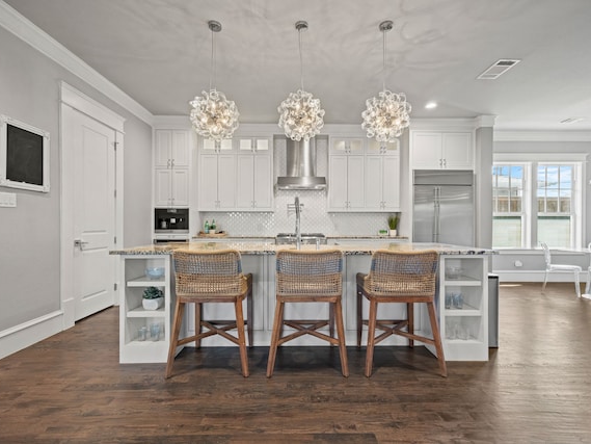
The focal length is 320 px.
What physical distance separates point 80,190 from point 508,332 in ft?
15.7

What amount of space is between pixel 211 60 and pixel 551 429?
12.9 ft

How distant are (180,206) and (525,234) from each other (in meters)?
6.39

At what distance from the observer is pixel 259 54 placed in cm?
323

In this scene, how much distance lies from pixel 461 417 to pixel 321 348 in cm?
119

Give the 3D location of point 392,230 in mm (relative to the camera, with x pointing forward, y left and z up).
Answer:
(5522, -1667, -144)

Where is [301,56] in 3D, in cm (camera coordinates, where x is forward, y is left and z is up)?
(324, -6, 166)

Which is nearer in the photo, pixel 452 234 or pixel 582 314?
pixel 582 314

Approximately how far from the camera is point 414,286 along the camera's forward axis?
2.25 m

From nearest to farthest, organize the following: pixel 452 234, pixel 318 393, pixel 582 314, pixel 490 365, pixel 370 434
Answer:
pixel 370 434 → pixel 318 393 → pixel 490 365 → pixel 582 314 → pixel 452 234

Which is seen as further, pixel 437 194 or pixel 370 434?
pixel 437 194

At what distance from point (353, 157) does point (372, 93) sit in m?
1.37

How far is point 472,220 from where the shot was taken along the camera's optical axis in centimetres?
513

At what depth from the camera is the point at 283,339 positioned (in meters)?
2.28

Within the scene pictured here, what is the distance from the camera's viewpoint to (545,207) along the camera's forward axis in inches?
244

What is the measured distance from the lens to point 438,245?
2.92 metres

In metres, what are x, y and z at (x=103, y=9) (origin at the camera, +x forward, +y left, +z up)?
(2.58, 1.52, 1.68)

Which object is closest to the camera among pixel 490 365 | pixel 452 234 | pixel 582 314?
pixel 490 365

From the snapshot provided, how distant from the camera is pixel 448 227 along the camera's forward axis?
513cm

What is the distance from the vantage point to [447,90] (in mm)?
4116

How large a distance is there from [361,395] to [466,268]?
145 centimetres

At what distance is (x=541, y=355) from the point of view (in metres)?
2.66

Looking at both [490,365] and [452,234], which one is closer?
[490,365]
